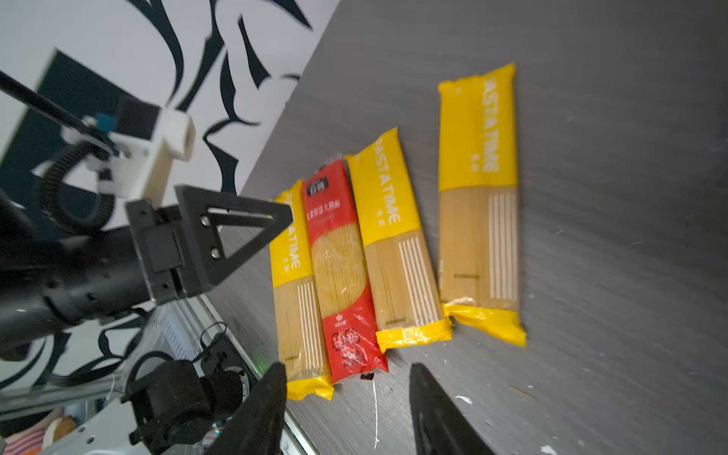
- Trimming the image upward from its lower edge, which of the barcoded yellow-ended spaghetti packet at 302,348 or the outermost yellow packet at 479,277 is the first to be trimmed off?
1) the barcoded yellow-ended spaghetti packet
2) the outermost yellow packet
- 1
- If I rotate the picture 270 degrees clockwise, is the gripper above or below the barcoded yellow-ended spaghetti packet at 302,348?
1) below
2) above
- 2
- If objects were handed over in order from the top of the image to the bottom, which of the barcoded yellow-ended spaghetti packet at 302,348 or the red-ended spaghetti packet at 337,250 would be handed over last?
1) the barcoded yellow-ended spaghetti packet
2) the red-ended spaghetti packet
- 1
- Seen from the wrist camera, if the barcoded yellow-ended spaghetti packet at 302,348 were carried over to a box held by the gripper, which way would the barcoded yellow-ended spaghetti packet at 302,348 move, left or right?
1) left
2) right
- 2
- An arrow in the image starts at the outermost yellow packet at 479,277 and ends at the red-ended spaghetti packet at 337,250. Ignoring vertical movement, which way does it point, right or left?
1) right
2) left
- 2
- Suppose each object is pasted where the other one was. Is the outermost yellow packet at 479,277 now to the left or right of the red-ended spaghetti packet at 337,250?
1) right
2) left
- 2
